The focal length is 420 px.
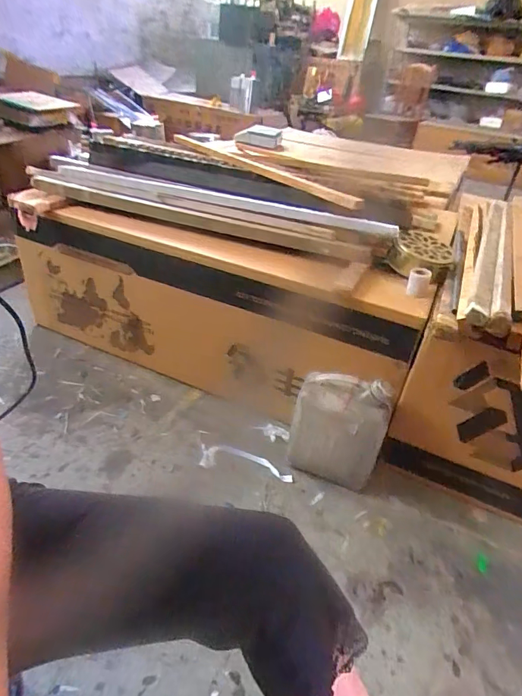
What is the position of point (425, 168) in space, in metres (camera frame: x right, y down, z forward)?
(0.922, -1.009, 2.381)

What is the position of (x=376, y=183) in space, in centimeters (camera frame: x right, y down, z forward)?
(38.5, -55.0, 141.9)

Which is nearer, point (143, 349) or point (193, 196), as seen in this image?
point (193, 196)

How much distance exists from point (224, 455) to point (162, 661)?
445 millimetres

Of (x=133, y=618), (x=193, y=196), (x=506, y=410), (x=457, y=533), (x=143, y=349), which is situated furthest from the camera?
(x=143, y=349)

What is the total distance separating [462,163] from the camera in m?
2.29

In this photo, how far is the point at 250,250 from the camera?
104.1 cm

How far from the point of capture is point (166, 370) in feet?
4.10

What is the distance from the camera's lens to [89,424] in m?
1.09

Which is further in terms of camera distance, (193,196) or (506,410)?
(193,196)

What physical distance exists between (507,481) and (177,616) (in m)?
0.80

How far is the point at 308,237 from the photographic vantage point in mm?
1016

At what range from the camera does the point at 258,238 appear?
3.431 ft

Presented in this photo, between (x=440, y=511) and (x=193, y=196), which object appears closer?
(x=440, y=511)

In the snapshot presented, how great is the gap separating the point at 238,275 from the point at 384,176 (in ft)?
2.42

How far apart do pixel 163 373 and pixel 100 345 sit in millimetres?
235

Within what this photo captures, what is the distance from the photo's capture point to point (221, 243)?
1.05 meters

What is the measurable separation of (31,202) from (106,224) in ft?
0.70

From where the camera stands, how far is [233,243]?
105.3 cm

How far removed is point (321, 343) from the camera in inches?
38.78

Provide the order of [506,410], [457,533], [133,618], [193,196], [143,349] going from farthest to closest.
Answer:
1. [143,349]
2. [193,196]
3. [457,533]
4. [506,410]
5. [133,618]

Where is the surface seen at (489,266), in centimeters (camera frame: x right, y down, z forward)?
(48.0, -17.1, 89.3)

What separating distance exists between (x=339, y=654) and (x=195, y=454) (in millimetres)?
636
